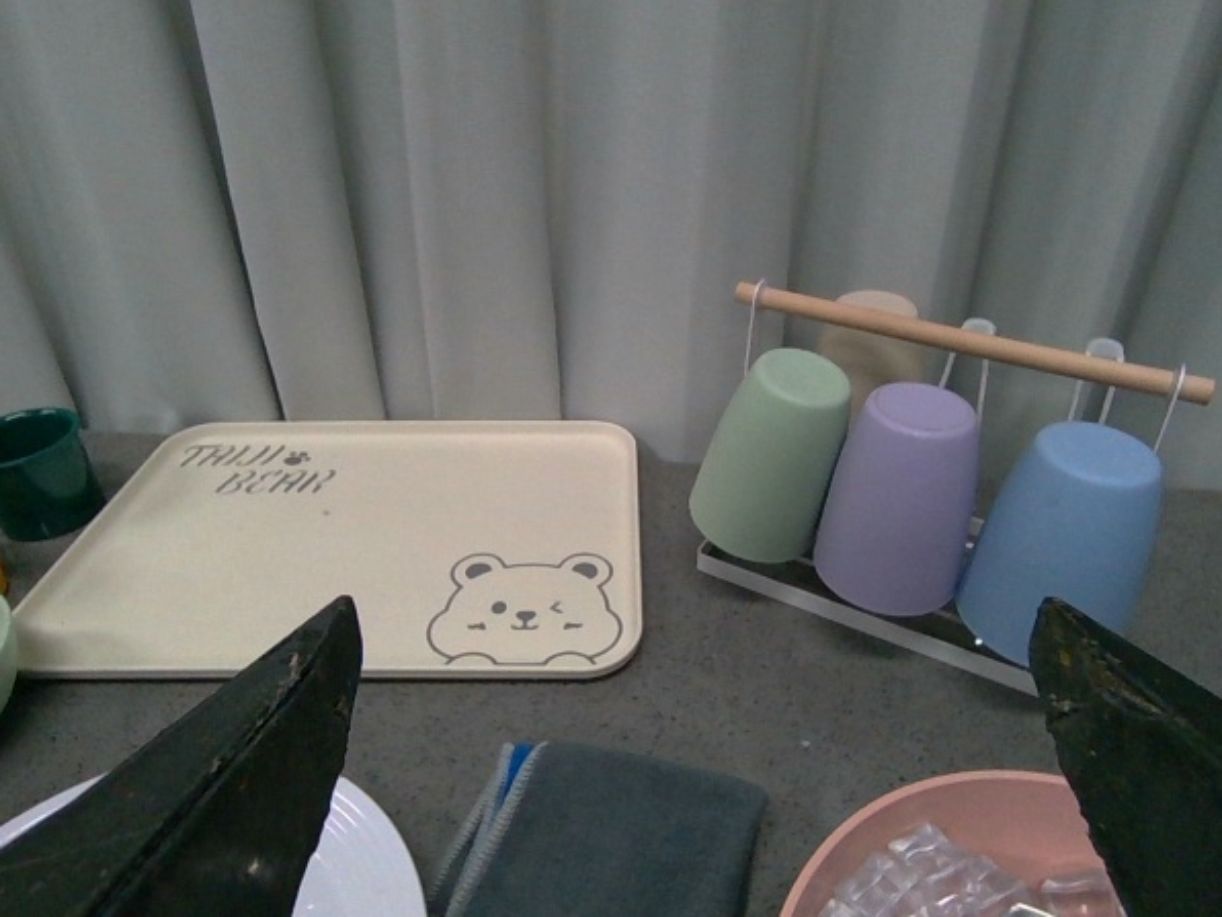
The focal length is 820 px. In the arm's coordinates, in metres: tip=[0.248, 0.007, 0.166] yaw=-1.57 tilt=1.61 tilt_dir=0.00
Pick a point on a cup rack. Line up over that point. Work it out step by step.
Cup rack: at (938, 335)
Going straight down, the gripper lands: below the image
Error right in the image: about 0.182 m
Error up in the image: about 0.379 m
Image right, in the arm's axes = (cos(yaw), sin(yaw)) = (cos(-1.57), sin(-1.57)) = (0.001, -1.000)
Image up, in the arm's axes = (-sin(yaw), cos(yaw)) = (1.000, 0.001)
Move = error right * image right + error up * image up = 0.182 * (0.001, -1.000) + 0.379 * (1.000, 0.001) = (0.379, -0.182) m
New position = tip + move = (0.248, 0.007) + (0.379, -0.182) = (0.627, -0.175) m
Distance to move = sqrt(0.379^2 + (-0.182)^2) = 0.420 m
Already lined up (within 0.02 m)? 0.420 >= 0.02, so no
